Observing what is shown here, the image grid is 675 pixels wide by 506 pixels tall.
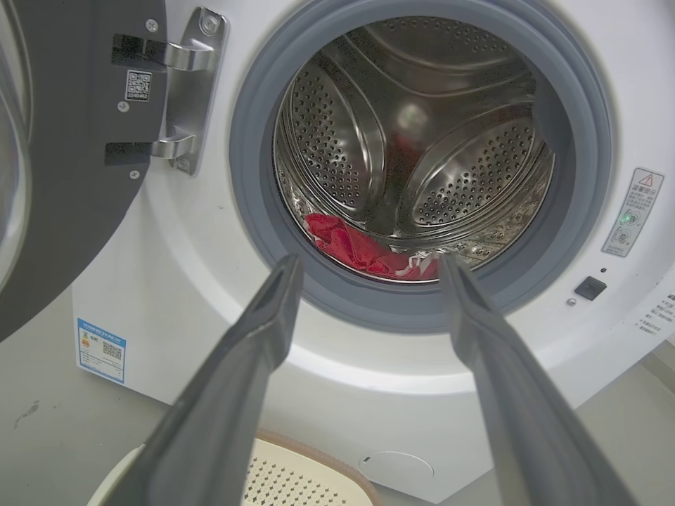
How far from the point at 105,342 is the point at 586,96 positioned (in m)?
0.612

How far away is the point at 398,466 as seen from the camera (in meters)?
0.524

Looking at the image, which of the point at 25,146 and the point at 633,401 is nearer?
the point at 25,146

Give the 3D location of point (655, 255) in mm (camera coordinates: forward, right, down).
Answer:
(283, 292, 3)

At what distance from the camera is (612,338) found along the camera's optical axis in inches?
12.79

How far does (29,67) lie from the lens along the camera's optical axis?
0.200 meters

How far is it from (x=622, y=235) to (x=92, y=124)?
1.429ft

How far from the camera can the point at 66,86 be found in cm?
21.9

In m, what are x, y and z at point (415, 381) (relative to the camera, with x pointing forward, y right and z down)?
(0.430, 0.098, 0.161)

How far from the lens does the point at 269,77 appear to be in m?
0.291

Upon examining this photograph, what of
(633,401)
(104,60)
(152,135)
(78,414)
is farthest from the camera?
(633,401)

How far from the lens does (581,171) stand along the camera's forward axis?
0.885ft

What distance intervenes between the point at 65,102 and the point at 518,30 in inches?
12.05

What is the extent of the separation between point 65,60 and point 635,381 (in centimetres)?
169.7

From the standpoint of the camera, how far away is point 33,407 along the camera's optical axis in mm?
511

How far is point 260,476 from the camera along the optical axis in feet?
1.573

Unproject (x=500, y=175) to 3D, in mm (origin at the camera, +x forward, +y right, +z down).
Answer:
(682, 337, -161)

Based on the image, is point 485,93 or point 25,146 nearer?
point 25,146

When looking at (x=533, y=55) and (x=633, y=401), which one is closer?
(x=533, y=55)

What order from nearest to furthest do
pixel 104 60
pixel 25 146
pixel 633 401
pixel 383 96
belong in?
pixel 25 146, pixel 104 60, pixel 383 96, pixel 633 401

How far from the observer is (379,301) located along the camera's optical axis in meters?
0.419

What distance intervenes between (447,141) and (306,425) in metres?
0.554

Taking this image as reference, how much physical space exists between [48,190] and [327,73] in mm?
518
